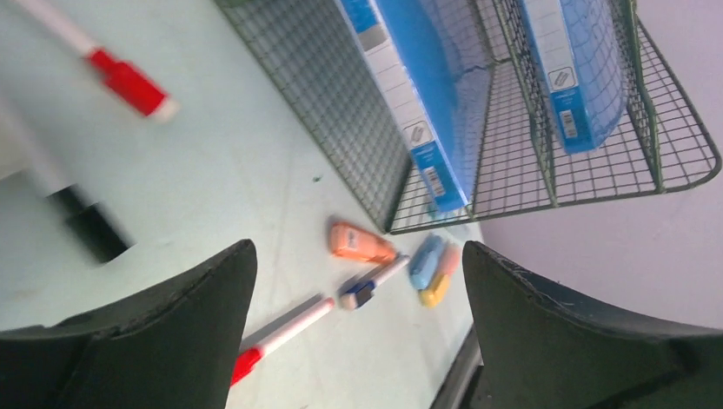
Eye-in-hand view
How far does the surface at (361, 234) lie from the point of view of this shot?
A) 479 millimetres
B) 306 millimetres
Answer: B
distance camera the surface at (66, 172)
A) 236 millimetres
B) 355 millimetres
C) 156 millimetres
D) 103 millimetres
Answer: C
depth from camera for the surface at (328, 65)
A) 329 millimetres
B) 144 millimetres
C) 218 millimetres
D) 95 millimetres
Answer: A
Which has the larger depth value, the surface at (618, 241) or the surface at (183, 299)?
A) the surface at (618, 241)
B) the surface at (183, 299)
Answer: A
